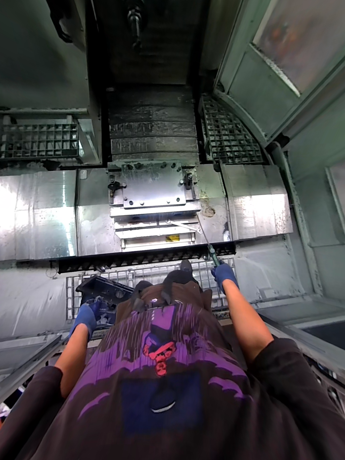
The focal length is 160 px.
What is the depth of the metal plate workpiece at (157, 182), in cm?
105.3
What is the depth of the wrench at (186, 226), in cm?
119.8
